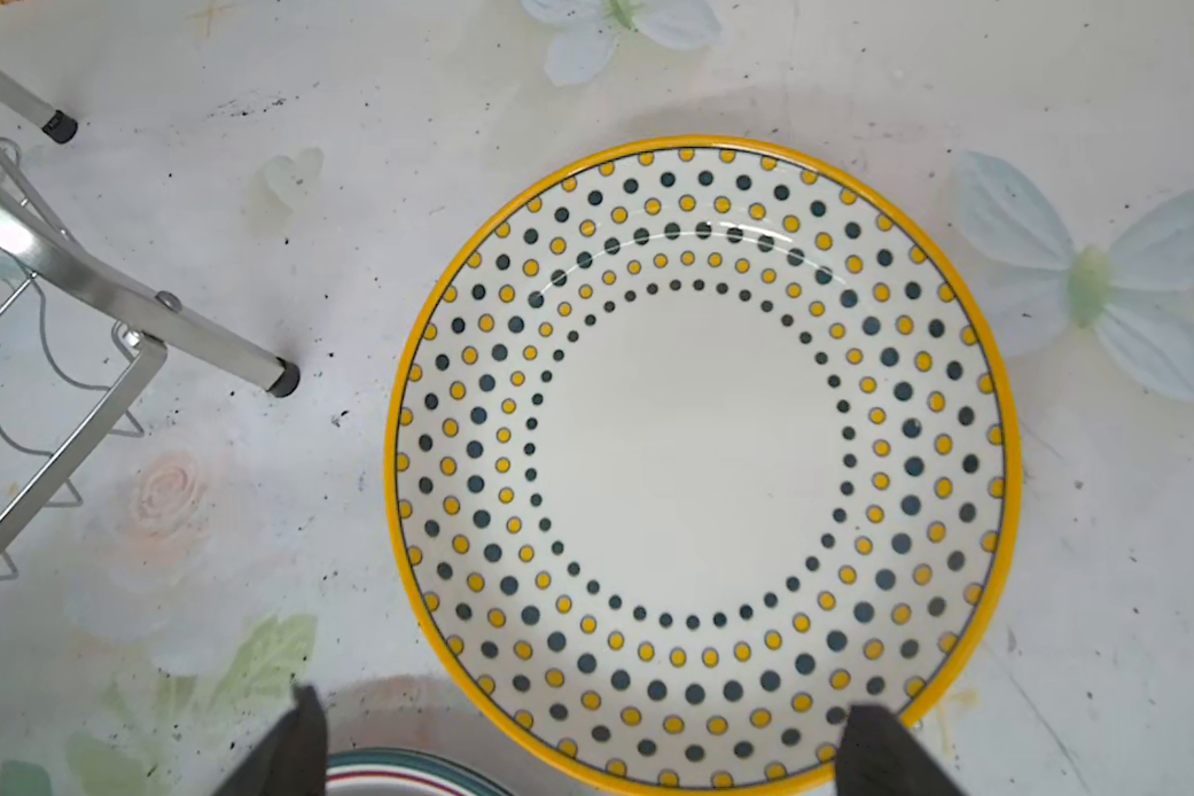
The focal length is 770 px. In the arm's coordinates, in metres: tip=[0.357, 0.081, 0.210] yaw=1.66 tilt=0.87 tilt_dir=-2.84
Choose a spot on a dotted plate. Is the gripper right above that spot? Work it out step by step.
Dotted plate: at (692, 460)
Where the gripper would land: (713, 677)
Gap right in the image ≈ -0.005 m
Gap up in the image ≈ 0.069 m
Image right, in the arm's axes = (cos(yaw), sin(yaw)) = (cos(1.66), sin(1.66)) = (-0.089, 0.996)
Image up, in the arm's axes = (-sin(yaw), cos(yaw)) = (-0.996, -0.089)
Move = gap right × image right + gap up × image up = -0.005 × (-0.089, 0.996) + 0.069 × (-0.996, -0.089) = (-0.068, -0.011) m
Goal = tip + move = (0.357, 0.081) + (-0.068, -0.011) = (0.289, 0.070) m
Length of the move = √((-0.068)² + (-0.011)²) = 0.069 m
Lined up (within 0.02 m)? 0.069 ≥ 0.02, so no
